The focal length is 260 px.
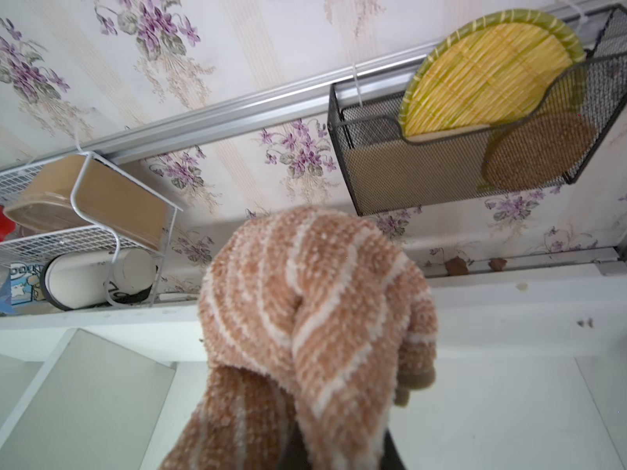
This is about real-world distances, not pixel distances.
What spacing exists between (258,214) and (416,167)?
0.325 m

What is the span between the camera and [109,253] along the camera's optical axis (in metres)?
0.414

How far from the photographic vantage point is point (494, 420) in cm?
18.5

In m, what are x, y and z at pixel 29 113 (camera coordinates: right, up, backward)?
(-0.417, 0.167, -0.420)

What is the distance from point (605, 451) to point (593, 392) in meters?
0.032

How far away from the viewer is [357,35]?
296mm

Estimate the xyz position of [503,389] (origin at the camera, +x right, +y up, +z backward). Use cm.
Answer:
(14.8, -11.2, -19.4)

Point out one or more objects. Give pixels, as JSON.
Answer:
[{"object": "tan-pink striped cloth", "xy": [313, 308]}]

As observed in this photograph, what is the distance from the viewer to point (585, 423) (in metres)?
0.168

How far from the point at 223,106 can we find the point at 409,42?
0.235m

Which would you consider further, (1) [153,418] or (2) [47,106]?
(2) [47,106]

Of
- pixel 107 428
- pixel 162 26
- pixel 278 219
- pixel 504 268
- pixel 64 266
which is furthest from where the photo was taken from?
pixel 504 268

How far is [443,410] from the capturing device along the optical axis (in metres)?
0.200

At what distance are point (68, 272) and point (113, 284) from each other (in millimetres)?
65

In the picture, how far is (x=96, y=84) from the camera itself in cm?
37.8

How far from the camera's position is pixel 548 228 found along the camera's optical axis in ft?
1.512

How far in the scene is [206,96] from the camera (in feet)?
1.219

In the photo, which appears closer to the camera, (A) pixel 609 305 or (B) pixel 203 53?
(A) pixel 609 305
